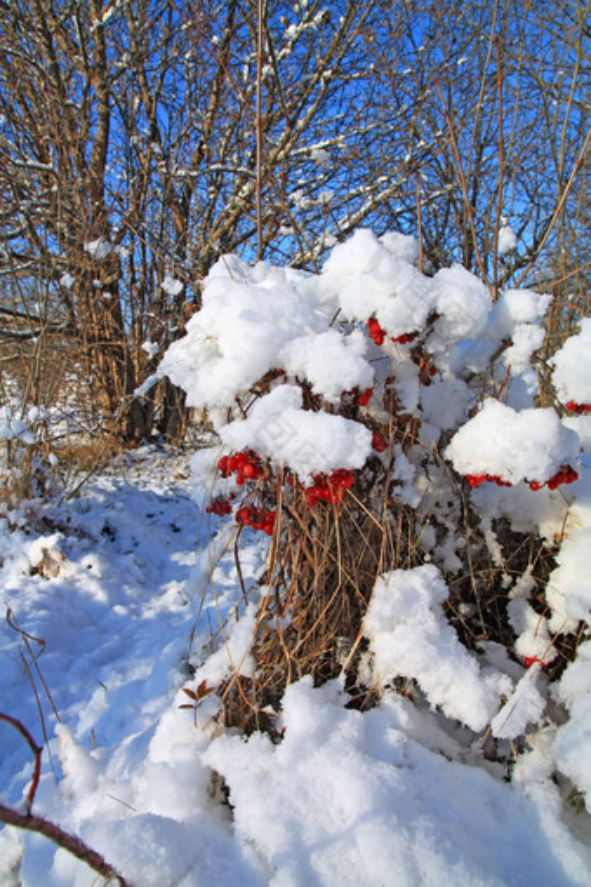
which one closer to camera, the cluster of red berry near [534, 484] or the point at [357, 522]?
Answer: Closer: the cluster of red berry near [534, 484]
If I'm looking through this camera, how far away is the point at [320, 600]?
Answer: Looks like 84.2 cm.
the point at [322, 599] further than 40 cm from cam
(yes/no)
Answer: yes
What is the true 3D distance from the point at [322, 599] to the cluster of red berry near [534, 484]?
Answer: Close to 32.0 cm.
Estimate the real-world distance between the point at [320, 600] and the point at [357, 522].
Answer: Best guess: 11.9 cm.
